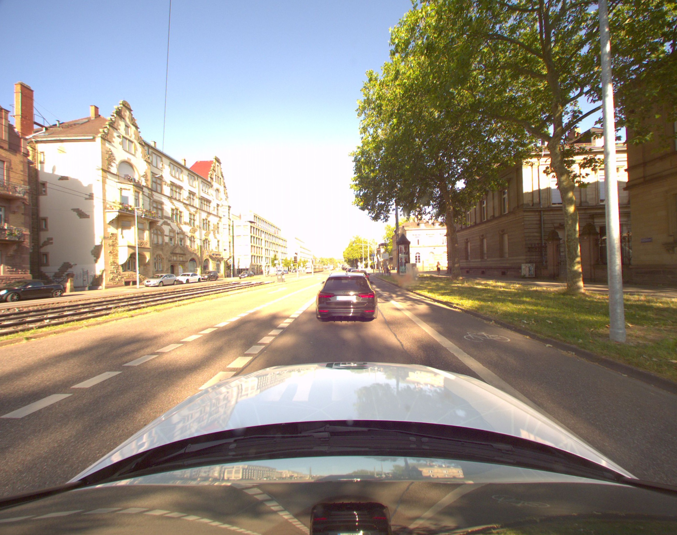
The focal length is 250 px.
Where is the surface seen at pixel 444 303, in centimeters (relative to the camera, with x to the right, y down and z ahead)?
(418, 153, 1041)

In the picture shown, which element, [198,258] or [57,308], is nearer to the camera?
[57,308]

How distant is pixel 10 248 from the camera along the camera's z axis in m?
19.5

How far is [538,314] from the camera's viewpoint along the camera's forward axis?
6.62 m

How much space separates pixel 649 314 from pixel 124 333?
481 inches

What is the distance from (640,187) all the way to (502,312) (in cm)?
1163

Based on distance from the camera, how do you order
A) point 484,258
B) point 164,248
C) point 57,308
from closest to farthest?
point 57,308, point 484,258, point 164,248

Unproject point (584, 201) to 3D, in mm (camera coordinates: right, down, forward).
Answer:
(18677, -4910, 19634)

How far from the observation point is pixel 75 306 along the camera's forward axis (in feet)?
42.6

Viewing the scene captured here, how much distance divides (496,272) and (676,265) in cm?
1312

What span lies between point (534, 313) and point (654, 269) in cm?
1024

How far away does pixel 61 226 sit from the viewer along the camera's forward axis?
1066 inches

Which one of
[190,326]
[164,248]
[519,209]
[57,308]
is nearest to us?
[190,326]

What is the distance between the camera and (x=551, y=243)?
17.3 metres

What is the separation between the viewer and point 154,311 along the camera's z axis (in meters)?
9.03

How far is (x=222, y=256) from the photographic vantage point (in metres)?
52.7

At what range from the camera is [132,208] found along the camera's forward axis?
97.0 feet

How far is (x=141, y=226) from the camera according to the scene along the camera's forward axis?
31.1 metres

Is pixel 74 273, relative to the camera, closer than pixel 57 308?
No

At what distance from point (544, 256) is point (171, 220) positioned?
4608 cm

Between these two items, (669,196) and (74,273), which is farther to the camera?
(74,273)

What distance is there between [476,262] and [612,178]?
2510 cm

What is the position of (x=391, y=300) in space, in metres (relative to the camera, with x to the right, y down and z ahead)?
(2.32, 1.63, 12.21)
